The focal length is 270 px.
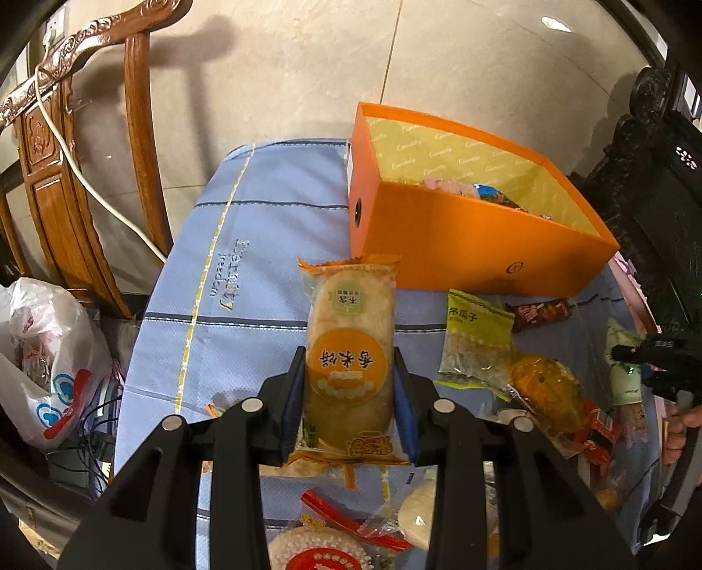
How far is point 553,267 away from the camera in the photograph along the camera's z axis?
0.783 feet

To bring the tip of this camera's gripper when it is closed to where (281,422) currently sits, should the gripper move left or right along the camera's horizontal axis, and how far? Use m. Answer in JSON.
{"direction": "left", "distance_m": 0.019}

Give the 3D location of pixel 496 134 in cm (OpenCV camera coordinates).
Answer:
(26.9, -28.1, 37.0)

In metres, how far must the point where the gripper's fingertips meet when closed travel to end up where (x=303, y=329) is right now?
0.094

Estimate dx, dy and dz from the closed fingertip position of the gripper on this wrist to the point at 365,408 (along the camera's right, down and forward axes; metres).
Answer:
(0.007, 0.008, -0.039)

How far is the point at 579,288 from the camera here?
0.276 meters

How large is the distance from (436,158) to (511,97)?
8.09 inches

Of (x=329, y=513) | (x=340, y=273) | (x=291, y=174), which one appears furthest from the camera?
(x=291, y=174)

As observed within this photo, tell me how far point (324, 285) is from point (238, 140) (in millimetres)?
402

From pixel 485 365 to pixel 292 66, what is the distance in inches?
17.44

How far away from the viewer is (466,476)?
48 millimetres

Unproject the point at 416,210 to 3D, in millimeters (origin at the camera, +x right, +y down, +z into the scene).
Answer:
(49, -57, 181)

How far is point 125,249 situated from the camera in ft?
1.824

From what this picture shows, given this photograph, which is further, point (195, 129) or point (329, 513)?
point (195, 129)

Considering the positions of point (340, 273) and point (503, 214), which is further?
point (503, 214)

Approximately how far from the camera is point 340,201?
323 millimetres

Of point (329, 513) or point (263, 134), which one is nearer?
point (329, 513)

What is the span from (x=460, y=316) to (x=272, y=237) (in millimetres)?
204

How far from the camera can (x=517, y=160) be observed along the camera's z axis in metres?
0.337

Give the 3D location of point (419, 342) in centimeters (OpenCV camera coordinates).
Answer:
(6.2, 4.5, 22.4)

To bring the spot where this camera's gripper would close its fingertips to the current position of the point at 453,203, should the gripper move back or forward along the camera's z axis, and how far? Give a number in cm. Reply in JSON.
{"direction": "forward", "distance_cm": 4.3}

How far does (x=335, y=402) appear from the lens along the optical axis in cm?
9.3

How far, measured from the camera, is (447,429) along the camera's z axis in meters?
0.067

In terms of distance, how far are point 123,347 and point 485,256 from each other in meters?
0.619

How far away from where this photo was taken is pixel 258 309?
223mm

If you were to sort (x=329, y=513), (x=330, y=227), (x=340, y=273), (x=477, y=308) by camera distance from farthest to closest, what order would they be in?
(x=330, y=227) → (x=477, y=308) → (x=329, y=513) → (x=340, y=273)

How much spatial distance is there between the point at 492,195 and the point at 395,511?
1.283ft
